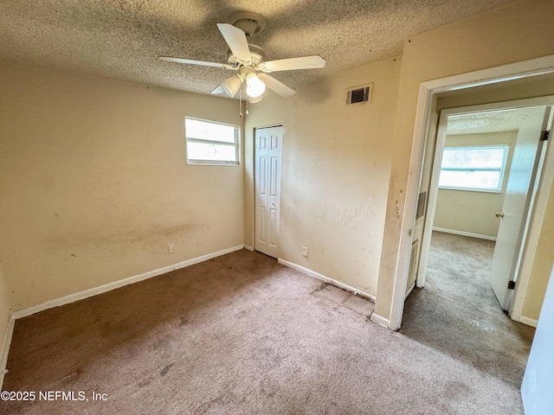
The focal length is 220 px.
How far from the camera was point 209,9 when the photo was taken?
1336 millimetres

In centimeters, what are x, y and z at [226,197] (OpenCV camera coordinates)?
(-81, -16, 353)

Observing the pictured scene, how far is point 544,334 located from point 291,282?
6.69 ft

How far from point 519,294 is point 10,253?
188 inches

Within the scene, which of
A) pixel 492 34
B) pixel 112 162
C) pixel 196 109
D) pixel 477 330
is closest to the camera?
pixel 492 34

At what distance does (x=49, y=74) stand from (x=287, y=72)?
2.25 metres

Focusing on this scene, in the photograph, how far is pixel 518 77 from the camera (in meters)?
1.33

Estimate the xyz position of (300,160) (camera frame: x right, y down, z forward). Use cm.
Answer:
(31, -61, 284)

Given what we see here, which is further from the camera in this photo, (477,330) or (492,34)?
(477,330)

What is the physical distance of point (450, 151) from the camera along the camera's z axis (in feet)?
16.9

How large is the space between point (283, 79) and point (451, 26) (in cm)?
153

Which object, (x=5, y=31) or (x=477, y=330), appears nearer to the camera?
(x=5, y=31)

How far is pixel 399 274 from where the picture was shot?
1.89 meters

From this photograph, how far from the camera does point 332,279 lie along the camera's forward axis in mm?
2736

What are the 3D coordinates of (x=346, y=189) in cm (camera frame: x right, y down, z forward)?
(78, -20, 247)

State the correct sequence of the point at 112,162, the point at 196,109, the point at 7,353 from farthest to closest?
the point at 196,109
the point at 112,162
the point at 7,353

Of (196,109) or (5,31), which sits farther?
(196,109)

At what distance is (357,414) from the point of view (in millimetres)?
1295

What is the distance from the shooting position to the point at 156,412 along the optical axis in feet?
4.25

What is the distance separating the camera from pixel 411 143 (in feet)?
5.59

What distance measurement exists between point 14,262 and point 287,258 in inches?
113

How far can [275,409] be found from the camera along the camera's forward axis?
51.9 inches

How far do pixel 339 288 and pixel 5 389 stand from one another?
2787 mm
